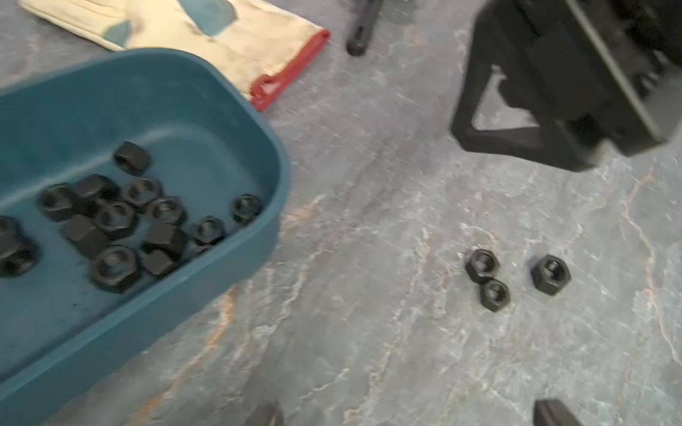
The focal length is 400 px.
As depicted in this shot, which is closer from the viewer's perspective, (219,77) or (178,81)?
(219,77)

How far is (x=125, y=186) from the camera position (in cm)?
29.6

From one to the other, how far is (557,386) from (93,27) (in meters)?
0.453

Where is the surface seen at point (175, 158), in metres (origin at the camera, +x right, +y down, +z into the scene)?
(-0.119, -0.039, 0.322)

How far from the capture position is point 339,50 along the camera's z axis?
40.9cm

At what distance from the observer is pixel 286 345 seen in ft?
0.849

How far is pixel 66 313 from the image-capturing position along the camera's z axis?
264 mm

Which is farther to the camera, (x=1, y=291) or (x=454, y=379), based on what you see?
(x=1, y=291)

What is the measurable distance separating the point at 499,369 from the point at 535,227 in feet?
0.376

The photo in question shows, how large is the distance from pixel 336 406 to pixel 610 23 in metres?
0.221

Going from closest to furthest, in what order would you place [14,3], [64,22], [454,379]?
[454,379] < [64,22] < [14,3]

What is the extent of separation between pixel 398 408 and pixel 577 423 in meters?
0.173

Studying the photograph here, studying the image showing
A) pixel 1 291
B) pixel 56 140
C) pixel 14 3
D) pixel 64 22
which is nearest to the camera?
pixel 1 291

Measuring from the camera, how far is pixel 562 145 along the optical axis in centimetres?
12.5

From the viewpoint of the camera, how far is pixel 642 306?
276 mm

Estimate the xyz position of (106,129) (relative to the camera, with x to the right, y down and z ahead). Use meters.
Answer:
(-0.158, -0.055, 0.306)

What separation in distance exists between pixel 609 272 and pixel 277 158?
26.0 cm

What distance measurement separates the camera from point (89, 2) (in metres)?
0.397

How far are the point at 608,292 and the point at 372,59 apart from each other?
29.1cm

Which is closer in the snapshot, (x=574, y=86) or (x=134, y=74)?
(x=574, y=86)

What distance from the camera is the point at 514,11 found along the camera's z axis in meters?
0.116

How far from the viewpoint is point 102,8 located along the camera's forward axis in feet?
1.289

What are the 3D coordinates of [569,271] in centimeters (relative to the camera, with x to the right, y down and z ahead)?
(17.6, 4.2, 28.9)
